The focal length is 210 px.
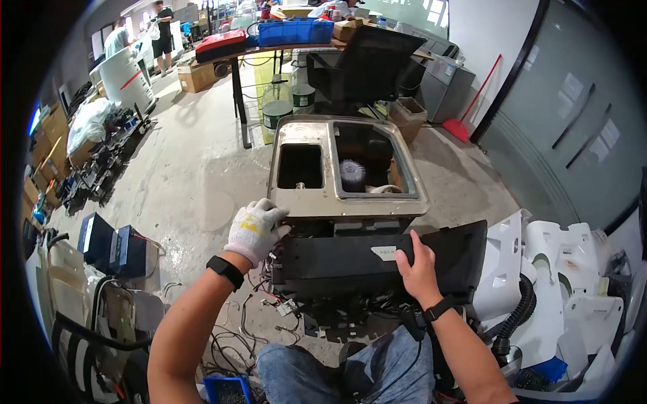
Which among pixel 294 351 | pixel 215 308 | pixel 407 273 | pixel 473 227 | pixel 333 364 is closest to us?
pixel 215 308

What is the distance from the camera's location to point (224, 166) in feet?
3.962

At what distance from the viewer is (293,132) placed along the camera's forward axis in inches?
21.73

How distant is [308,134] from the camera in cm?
55.8

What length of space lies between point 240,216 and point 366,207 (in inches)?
10.31

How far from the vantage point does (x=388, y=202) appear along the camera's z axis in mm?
474

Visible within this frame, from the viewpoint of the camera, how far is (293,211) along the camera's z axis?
0.419 meters

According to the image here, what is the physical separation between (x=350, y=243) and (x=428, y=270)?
0.536 feet

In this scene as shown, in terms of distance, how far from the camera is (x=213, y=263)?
26.7 centimetres

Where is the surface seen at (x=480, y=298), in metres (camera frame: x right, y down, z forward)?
(0.528, 0.319, 0.591)

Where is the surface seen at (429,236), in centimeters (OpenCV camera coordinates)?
(47.9, 12.5, 102.2)

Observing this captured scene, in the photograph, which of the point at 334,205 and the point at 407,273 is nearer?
the point at 407,273

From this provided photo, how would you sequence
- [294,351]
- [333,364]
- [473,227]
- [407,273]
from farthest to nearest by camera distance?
1. [473,227]
2. [333,364]
3. [294,351]
4. [407,273]

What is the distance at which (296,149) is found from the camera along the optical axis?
1.693 meters

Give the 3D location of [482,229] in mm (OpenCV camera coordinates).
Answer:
(631, 73, 757)

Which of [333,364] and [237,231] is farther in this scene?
[333,364]

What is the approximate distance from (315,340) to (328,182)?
69.7cm

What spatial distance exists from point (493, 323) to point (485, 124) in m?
2.061

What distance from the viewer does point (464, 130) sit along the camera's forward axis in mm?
1830

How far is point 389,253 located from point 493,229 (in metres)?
0.686

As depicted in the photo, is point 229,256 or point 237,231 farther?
point 237,231

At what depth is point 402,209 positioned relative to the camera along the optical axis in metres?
0.465

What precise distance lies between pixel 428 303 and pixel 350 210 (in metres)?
0.248
